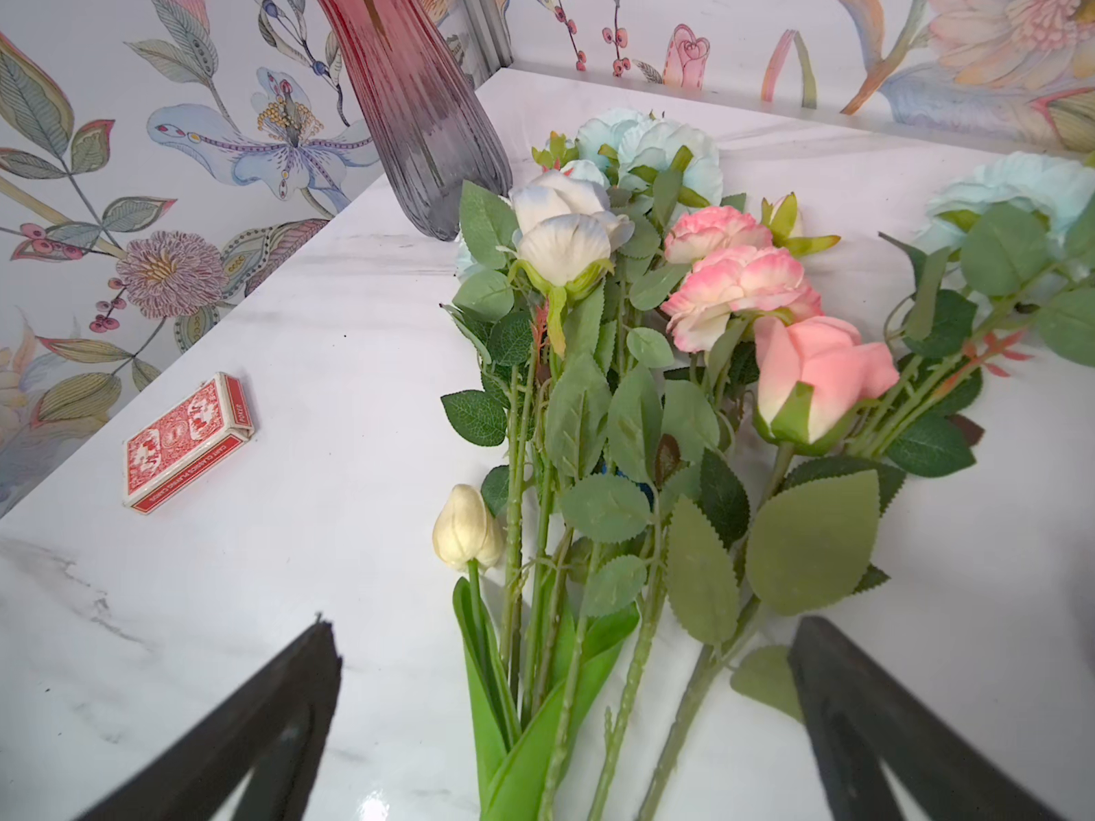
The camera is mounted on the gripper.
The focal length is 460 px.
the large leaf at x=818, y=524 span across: 2.1 in
